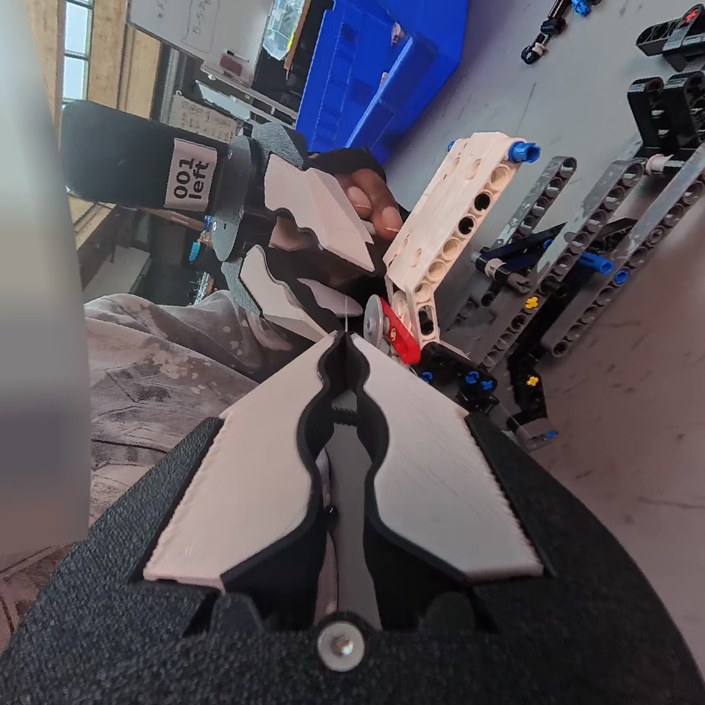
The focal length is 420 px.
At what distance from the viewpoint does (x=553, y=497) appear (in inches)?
2.97

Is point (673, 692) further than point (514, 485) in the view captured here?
No

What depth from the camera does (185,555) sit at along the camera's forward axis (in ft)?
0.208

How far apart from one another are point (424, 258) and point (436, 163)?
0.883 feet

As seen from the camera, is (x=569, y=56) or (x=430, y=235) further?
(x=569, y=56)

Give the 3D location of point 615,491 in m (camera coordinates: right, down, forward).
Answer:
(0.092, 0.050, 0.145)

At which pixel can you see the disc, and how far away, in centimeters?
[375,324], 16.0 centimeters

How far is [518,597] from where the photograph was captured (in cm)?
5.9

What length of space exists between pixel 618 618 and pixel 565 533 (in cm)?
1.4

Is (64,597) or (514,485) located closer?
(64,597)

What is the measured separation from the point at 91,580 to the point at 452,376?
125mm

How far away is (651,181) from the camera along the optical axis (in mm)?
172

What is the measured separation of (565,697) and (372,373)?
0.252ft

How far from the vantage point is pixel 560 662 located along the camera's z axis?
0.052 metres

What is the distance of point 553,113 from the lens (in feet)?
0.802

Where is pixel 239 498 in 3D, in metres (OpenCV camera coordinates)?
(-0.021, 0.027, 0.074)

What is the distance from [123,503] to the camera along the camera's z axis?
72mm

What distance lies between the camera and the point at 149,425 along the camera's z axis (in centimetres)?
32.8
